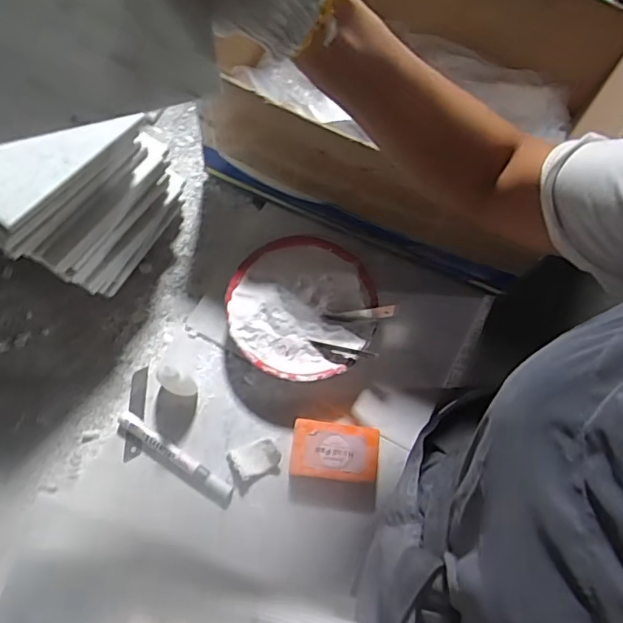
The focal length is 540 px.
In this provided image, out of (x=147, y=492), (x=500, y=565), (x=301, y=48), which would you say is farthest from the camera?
(x=147, y=492)

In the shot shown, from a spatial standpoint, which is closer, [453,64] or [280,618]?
[280,618]

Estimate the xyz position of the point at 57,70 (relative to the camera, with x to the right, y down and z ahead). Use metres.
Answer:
(-0.136, -0.129, 0.288)

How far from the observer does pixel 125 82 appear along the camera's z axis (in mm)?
311

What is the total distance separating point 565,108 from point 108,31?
1.936 ft

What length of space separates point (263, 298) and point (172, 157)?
0.267 meters

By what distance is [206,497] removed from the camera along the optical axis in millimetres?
576

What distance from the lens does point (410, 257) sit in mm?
685

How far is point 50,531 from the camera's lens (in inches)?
19.38

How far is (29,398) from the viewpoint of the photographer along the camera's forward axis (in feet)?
2.022

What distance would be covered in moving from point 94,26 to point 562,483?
330 millimetres

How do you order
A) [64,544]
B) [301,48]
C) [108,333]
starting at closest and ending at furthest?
1. [301,48]
2. [64,544]
3. [108,333]

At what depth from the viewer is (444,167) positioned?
39.9 centimetres

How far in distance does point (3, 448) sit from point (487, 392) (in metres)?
0.517

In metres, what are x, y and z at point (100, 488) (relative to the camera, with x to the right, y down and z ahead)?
(-0.224, 0.188, 0.573)

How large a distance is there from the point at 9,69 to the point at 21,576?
0.401m

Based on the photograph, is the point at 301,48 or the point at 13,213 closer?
the point at 301,48

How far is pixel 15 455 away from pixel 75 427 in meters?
0.068

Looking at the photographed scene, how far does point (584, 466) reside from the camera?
237 millimetres

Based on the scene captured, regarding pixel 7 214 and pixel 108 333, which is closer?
pixel 7 214

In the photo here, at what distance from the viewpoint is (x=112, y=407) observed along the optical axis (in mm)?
603

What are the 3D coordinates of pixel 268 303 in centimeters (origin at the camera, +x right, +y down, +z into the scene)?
(-4.8, -0.9, 59.9)

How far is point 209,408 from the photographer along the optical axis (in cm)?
60.4
